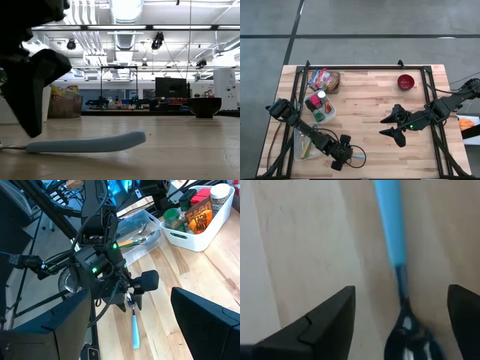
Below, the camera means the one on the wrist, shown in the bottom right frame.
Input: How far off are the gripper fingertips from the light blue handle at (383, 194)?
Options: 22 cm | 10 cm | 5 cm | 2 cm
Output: 5 cm
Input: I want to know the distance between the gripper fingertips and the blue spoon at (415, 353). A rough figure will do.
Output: 3 cm.
